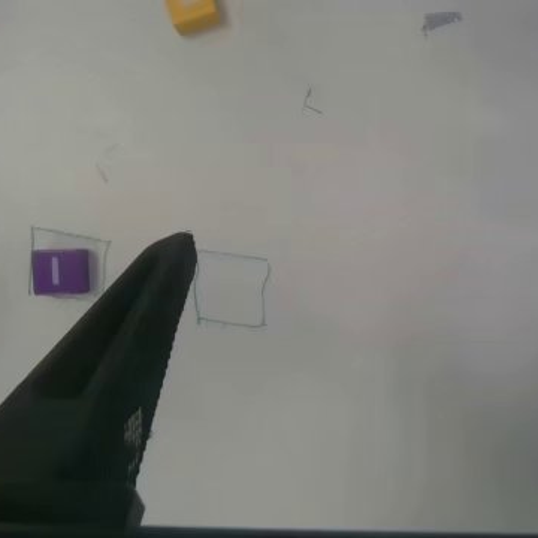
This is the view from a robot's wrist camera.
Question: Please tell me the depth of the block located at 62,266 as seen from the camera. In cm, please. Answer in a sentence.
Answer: The depth of the block located at 62,266 is 31.1 cm.

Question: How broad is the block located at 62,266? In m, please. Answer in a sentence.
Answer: The physical width of the block located at 62,266 comes out to 0.034 m.

